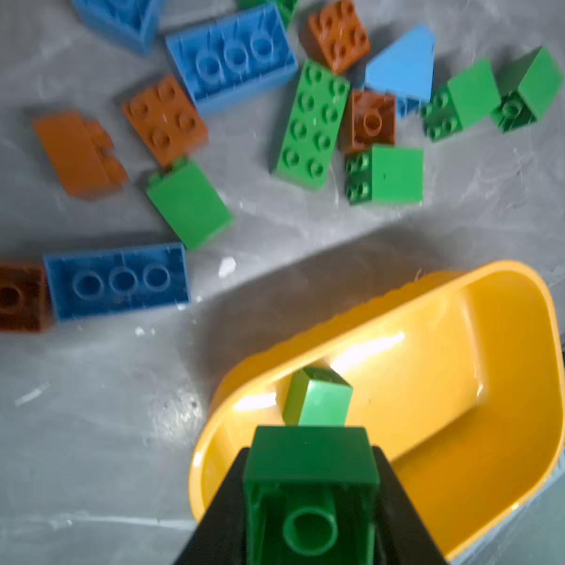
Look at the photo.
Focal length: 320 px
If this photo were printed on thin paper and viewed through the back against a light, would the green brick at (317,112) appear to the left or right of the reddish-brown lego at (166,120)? left
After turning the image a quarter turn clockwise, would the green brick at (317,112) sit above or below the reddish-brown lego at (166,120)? below
